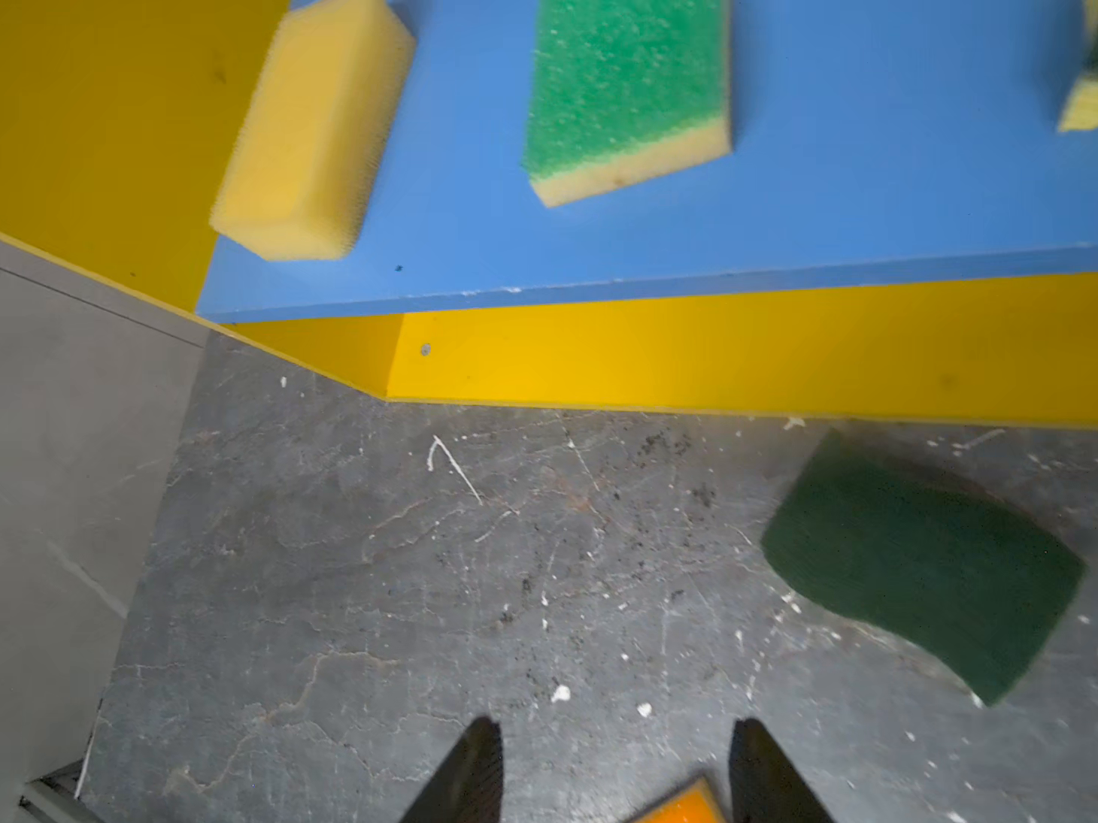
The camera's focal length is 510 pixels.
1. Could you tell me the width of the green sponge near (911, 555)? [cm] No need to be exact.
7 centimetres
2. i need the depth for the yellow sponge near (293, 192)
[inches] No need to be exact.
8 inches
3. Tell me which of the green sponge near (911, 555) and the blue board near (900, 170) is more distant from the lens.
The green sponge
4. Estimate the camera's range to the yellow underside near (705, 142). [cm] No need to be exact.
16 centimetres
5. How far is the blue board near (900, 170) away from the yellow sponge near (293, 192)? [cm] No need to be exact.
23 centimetres
